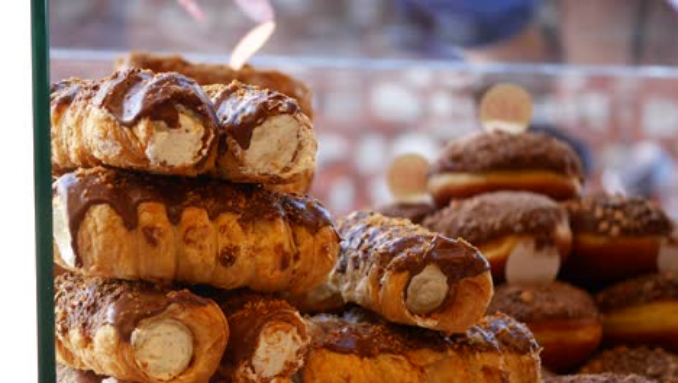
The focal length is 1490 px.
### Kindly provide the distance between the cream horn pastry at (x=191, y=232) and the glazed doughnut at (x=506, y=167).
45.6 cm.

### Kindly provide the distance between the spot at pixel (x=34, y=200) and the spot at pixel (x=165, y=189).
7.6 cm.

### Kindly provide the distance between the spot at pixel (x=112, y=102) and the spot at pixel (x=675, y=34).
88.9 cm.

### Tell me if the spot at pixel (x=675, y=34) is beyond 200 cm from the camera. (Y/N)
N.

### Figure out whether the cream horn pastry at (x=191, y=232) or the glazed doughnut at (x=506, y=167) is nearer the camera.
The cream horn pastry.

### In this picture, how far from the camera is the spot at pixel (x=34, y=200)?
51.8 cm.

